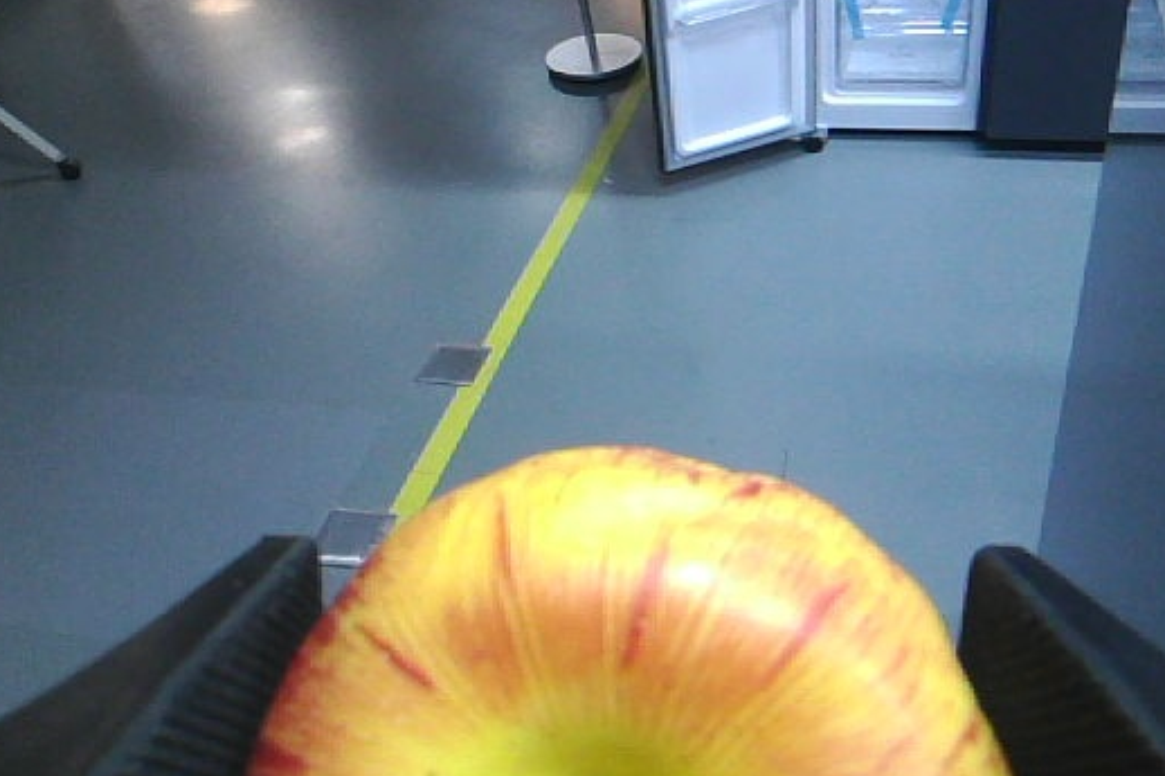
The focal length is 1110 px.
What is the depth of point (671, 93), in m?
2.39
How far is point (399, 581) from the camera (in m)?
0.10
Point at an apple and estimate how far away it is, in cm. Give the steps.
Pixel: (624, 684)
Opposite edges: (284, 683), (965, 683)
Apparent size = 965 - 284 = 681 px
True size ~ 5.9 cm
Depth = focal length * true size / apparent size = 1110 * 5.9 / 681 = 9.6 cm
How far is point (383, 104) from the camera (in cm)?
308.4
